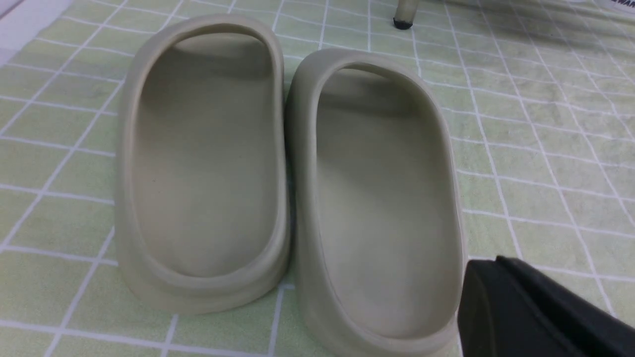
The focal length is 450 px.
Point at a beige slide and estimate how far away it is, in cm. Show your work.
Location: (201, 200)
Opposite edges: (116, 166), (284, 162)
Size in the image = sqrt((284 - 116)^2 + (166 - 162)^2) = 168 px
True size: about 8.8 cm
Depth = focal length * true size / size in the image = 450 * 8.8 / 168 = 23.6 cm
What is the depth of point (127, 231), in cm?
21.2
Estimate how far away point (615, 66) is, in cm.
50.3
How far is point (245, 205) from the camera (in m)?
0.248
